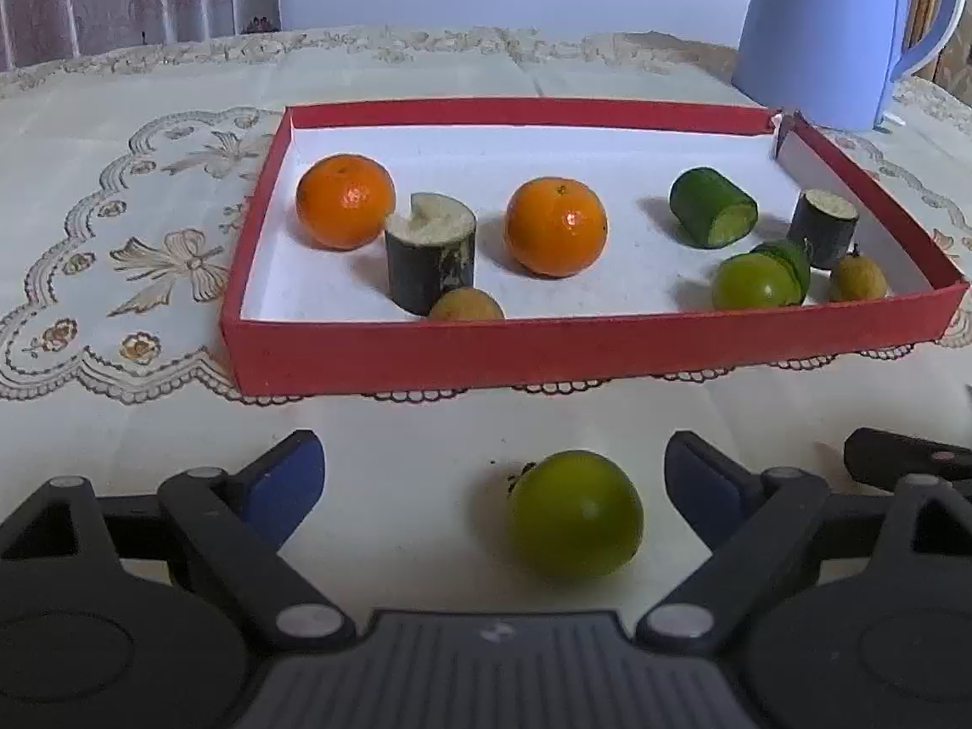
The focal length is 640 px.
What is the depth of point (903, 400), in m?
0.222
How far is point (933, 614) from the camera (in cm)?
5.1
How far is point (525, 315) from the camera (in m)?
0.247
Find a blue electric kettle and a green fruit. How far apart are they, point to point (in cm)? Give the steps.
Blue electric kettle: at (822, 36), depth ≈ 45.8 cm
Green fruit: at (577, 519), depth ≈ 14.5 cm
Offset across the image ≈ 37.1 cm
Depth offset = 45.8 − 14.5 = 31.3 cm
Total distance = √(offset across the image² + depth offset²) = √(37.1² + 31.3²) = 48.5 cm
